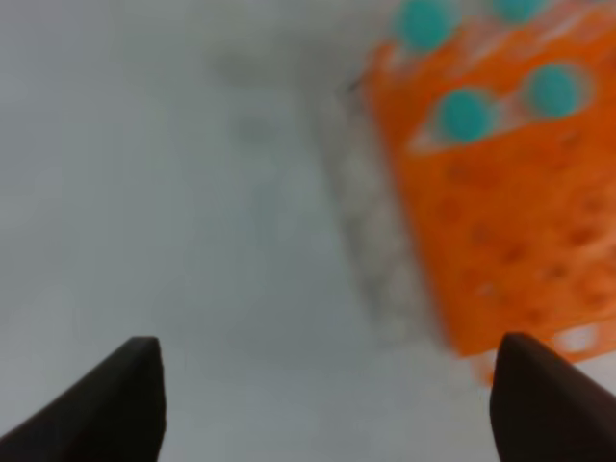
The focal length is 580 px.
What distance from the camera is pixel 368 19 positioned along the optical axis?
325 millimetres

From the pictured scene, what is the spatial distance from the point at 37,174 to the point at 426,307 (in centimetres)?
22.6

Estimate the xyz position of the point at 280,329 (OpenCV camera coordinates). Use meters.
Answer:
(-0.018, 0.053, 0.327)

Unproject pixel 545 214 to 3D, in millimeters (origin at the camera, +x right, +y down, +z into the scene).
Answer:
(107, -9, 272)

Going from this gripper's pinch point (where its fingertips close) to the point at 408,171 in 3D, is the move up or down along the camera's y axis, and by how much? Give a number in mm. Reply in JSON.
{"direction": "up", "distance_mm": 63}

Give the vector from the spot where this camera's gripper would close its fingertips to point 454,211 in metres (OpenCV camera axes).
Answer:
(0.065, -0.041, 0.160)

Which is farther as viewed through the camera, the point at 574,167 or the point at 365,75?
the point at 365,75

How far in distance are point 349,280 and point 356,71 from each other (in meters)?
0.116

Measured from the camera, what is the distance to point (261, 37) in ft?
1.059

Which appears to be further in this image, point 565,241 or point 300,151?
point 300,151

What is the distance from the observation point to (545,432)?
0.336 ft

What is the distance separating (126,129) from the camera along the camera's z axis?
1.051ft

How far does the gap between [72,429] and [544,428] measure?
77 mm

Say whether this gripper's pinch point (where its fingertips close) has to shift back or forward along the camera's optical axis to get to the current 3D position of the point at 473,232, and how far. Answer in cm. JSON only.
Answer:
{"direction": "forward", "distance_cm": 15.6}

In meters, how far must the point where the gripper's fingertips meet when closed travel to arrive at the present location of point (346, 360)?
0.210

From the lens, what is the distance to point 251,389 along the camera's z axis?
0.327 meters

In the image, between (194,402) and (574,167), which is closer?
(574,167)

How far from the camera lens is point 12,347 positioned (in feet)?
1.051

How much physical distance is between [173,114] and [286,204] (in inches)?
3.11

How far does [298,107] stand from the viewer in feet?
1.064

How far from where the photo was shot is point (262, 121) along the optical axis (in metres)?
0.324

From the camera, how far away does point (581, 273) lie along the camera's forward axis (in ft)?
0.887

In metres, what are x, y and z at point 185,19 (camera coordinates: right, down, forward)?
(-0.070, -0.117, 0.321)

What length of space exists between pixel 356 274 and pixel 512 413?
213 millimetres
